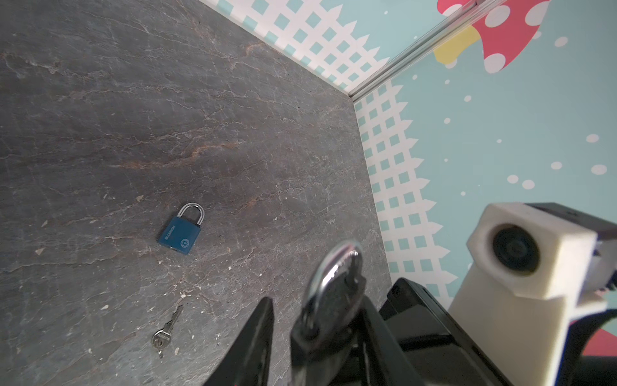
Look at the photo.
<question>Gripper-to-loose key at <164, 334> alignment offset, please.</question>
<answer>Correction is 16.8 cm to the left and 16.5 cm down.</answer>
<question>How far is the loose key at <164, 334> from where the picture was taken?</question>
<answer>Roughly 24.7 cm from the viewpoint.</answer>
